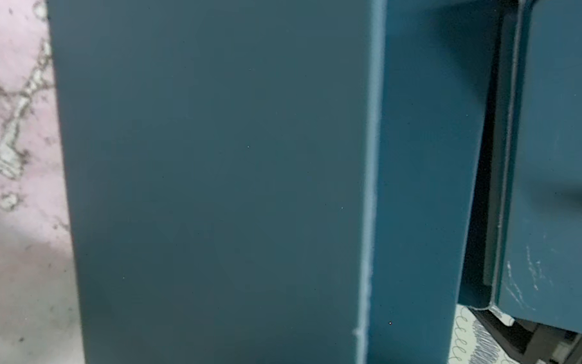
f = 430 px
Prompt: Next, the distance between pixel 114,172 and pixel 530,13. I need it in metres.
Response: Around 0.159 m, point to point.

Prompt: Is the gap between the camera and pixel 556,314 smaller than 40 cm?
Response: Yes

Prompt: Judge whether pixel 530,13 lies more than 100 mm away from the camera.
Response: Yes

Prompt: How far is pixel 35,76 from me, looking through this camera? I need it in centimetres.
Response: 8.6 cm, roughly.

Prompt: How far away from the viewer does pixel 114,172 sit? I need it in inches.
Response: I'd estimate 3.3 in.

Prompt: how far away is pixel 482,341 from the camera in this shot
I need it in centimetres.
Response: 65.2 cm or so.

